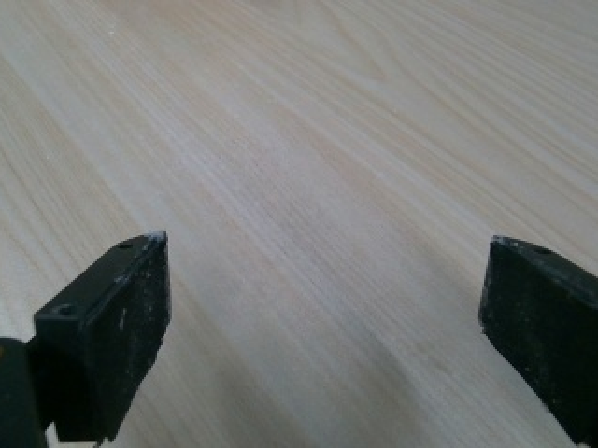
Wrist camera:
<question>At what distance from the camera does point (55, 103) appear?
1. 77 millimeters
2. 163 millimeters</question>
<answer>2</answer>
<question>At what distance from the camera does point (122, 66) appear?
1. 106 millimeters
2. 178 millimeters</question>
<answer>2</answer>
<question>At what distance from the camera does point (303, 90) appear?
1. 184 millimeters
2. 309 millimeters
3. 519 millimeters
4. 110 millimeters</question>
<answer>1</answer>
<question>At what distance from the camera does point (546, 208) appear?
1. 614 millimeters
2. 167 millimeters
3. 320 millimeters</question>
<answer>2</answer>
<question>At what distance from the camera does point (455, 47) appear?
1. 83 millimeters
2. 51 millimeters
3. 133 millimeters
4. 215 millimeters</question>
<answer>4</answer>
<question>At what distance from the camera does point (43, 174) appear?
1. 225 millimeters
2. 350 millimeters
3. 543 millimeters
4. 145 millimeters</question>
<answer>4</answer>
